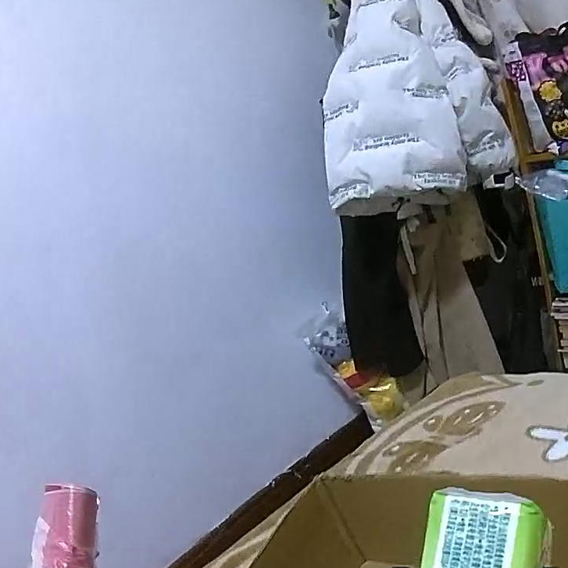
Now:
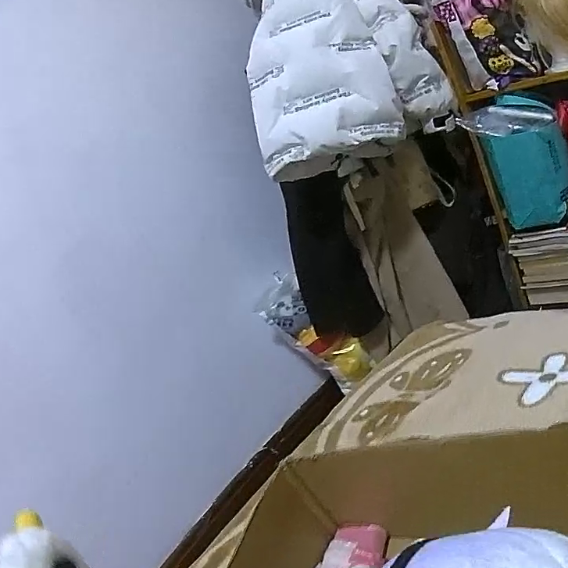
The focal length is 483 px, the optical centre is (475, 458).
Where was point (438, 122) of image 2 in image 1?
[498, 178]
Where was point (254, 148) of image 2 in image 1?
[318, 180]
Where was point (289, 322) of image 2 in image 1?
[331, 352]
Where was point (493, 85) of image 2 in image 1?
[554, 149]
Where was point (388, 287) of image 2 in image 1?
[431, 334]
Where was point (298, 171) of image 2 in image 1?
[360, 208]
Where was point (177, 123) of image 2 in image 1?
[249, 140]
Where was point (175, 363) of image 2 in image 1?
[215, 373]
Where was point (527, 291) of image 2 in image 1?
[564, 354]
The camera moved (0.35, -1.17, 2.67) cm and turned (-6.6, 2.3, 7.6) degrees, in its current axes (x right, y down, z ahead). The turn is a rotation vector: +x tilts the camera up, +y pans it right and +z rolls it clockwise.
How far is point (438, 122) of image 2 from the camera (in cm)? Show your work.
In image 1: (498, 178)
Lens distortion: too large to triangulate
Depth: about 90.0 cm
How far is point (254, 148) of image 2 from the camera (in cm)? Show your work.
In image 1: (318, 180)
Lens distortion: too large to triangulate
Depth: about 105.2 cm
